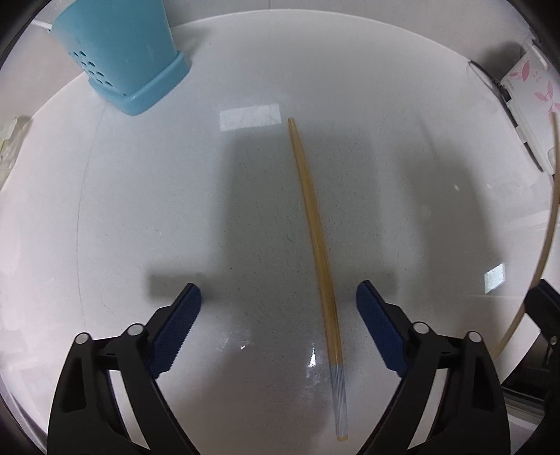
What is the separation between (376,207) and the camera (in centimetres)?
13.2

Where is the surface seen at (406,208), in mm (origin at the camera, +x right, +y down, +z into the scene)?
(92, -15, 133)

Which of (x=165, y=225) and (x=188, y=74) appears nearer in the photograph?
(x=165, y=225)

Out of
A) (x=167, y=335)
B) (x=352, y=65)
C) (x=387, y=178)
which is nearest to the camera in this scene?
(x=167, y=335)

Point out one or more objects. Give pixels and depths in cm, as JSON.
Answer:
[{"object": "white round table", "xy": [123, 217], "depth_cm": 12.8}]

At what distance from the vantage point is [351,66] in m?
0.158

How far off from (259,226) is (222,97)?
112 mm

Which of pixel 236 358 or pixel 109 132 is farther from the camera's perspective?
pixel 109 132

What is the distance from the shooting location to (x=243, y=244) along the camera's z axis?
0.416 ft

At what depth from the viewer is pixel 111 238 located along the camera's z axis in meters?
0.125

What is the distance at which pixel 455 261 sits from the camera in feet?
0.416

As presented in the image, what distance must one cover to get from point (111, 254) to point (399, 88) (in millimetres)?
294

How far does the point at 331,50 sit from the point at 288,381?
29.2 centimetres

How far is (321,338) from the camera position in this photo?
0.385 ft

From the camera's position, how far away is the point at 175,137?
140 millimetres

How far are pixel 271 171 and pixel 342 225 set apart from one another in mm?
57

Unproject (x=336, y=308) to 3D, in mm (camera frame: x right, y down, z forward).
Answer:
(36, 47, 121)

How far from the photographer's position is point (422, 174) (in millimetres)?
138
